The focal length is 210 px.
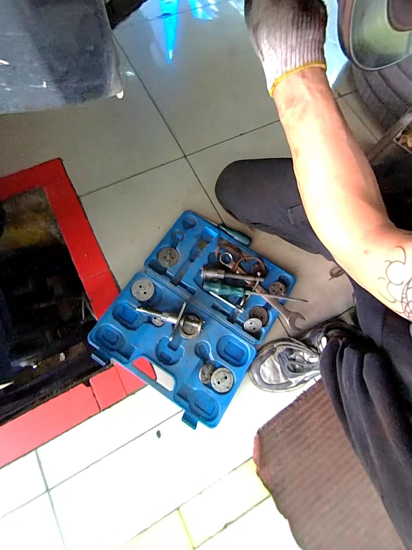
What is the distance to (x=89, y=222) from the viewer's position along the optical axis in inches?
21.90

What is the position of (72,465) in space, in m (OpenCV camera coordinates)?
(-0.282, 0.402, 0.443)

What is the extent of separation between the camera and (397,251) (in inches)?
7.44

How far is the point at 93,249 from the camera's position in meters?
0.547

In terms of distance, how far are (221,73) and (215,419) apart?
1.039 m

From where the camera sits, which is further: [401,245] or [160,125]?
[160,125]

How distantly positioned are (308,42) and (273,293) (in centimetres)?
41.2

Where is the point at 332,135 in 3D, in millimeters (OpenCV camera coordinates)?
(143, -157, 237)

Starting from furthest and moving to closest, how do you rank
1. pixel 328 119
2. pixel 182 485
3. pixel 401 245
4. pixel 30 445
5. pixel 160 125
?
pixel 160 125 → pixel 182 485 → pixel 30 445 → pixel 328 119 → pixel 401 245

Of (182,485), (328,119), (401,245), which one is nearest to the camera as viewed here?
(401,245)

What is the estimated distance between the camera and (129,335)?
0.482 meters

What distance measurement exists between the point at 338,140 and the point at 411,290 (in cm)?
17.9

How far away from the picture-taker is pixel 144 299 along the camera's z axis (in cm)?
50.1

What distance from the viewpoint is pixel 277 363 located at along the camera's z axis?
45.1cm

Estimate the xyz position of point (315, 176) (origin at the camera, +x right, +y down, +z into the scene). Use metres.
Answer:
(0.132, -0.119, 0.252)

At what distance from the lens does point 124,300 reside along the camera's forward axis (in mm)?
493

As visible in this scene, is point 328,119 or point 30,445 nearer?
point 328,119

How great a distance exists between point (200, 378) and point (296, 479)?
0.284 metres

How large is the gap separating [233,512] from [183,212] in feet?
2.319

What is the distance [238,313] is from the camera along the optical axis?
1.652ft

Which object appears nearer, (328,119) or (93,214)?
(328,119)

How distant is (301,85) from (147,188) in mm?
451

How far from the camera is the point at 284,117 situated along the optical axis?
25.3 cm
